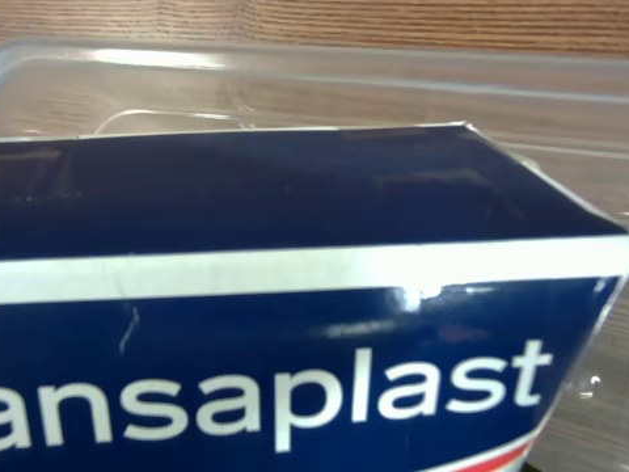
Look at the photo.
The Euclidean distance from the gripper fingertips to the container located at (575, 112) is 5.4 inches.
